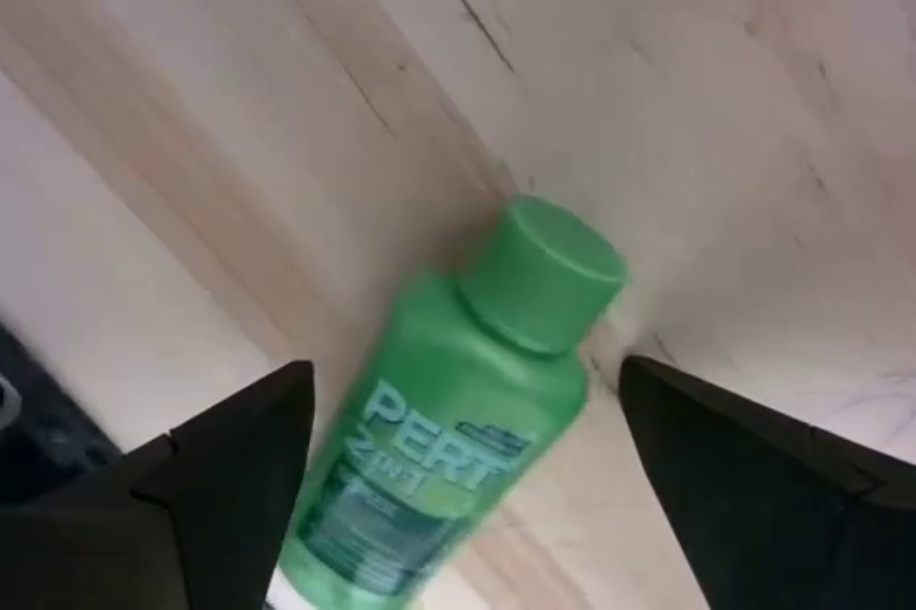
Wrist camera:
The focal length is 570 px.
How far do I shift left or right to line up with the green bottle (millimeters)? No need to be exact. 8 mm left
